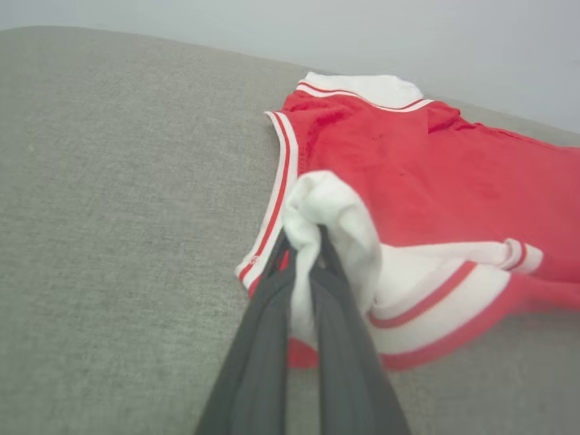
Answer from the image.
Order pixel (182, 400) and pixel (264, 95) by distance to the camera: which is closest? -> Pixel (182, 400).
how far pixel (111, 128) from pixel (344, 37) -> 45.2 cm.
Work out how far pixel (167, 124) is from pixel (271, 360). -> 23.2 cm.
